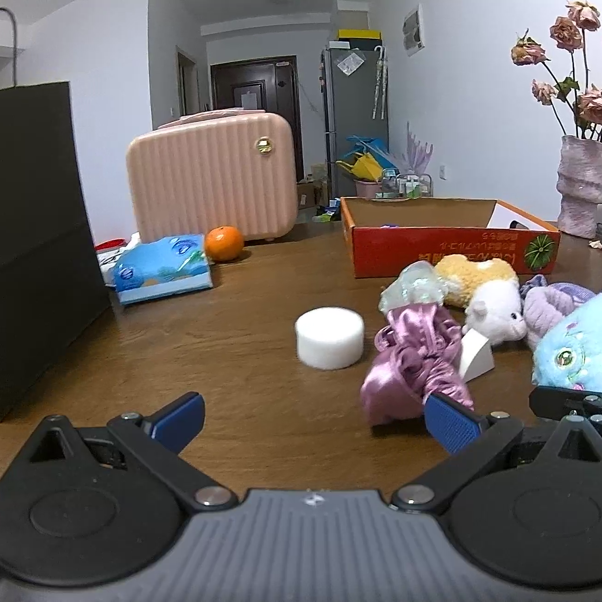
- If you numbered the pink satin scrunchie and the blue tissue pack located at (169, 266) from left to right, which would get number 1: the pink satin scrunchie or the blue tissue pack?
A: the blue tissue pack B: the pink satin scrunchie
- A
- Imagine wiping the image blank with a sideways stroke beginning at the right border. Does the pink satin scrunchie vanish ahead of the centre point?
A: no B: yes
- B
- Assuming x increases rightward, does the blue tissue pack have a smaller x-coordinate than the image's centre pixel?
A: yes B: no
- A
- In the OpenGL convention, where the camera looks down the negative z axis, which object has a z value nearer to zero, the pink satin scrunchie or the blue tissue pack?
A: the blue tissue pack B: the pink satin scrunchie
- B
- To tow the pink suitcase located at (210, 170) toward the nearer side edge of the picture, do you pull it left?
A: no B: yes
- B
